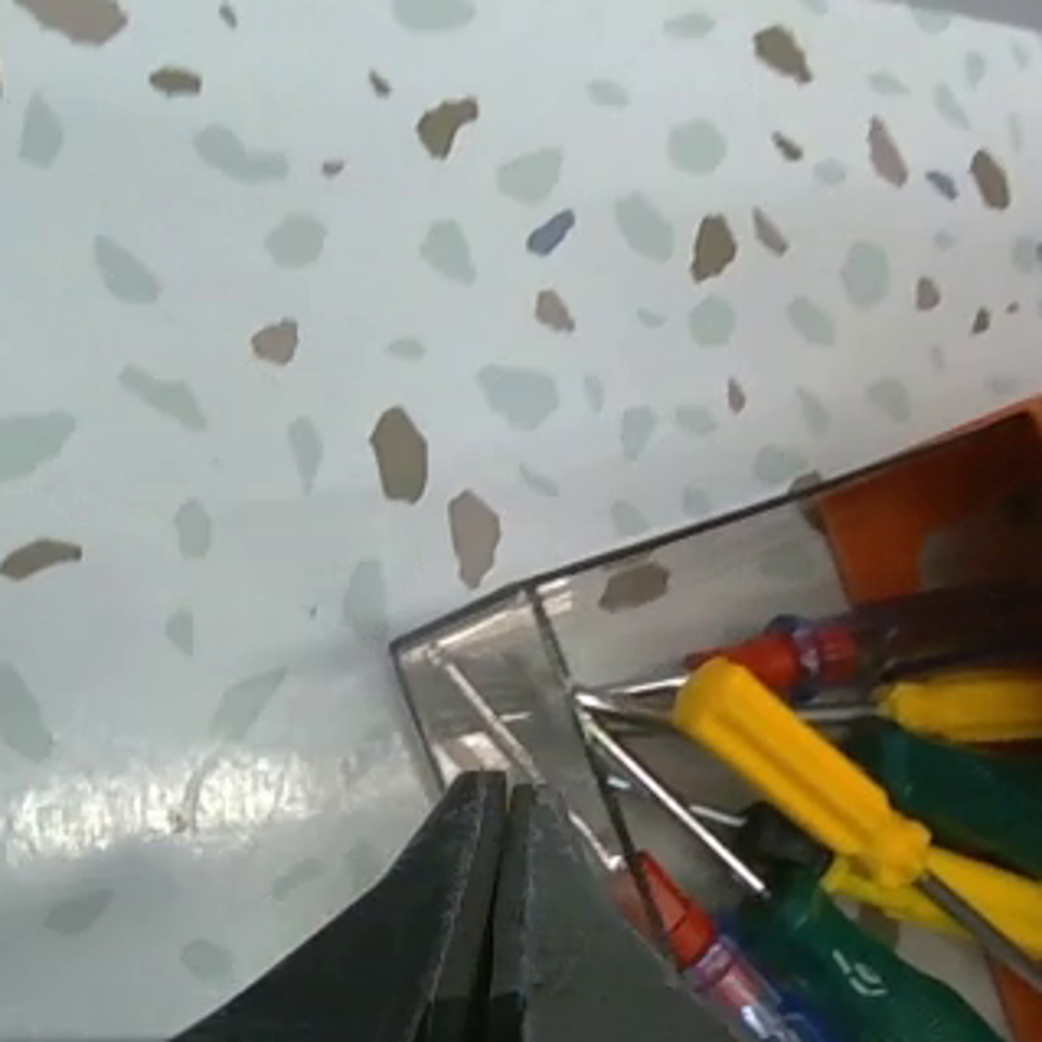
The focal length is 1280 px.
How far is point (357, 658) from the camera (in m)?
0.257
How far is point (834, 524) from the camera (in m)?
0.316
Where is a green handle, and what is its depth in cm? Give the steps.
Position in the image: (909, 1027)
Edge pixels: (844, 1029), (905, 964)
Size in the image = sqrt((905 - 844)^2 + (1029 - 964)^2) = 89 px
Real size ≈ 2.0 cm
Depth = focal length * real size / size in the image = 1280 * 2.0 / 89 = 28.8 cm
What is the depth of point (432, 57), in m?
0.293
